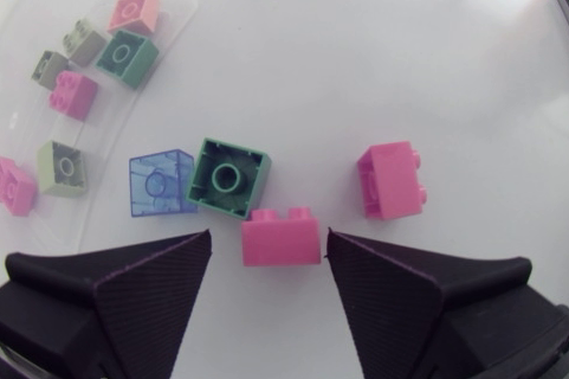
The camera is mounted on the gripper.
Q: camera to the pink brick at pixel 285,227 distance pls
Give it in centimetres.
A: approx. 10.5 cm
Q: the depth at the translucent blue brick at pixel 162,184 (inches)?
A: approx. 4.9 in
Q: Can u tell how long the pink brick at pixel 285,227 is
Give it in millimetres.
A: approx. 31 mm
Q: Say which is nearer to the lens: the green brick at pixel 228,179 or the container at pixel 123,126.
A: the green brick
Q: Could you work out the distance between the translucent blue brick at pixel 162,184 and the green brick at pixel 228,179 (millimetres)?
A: approx. 33 mm
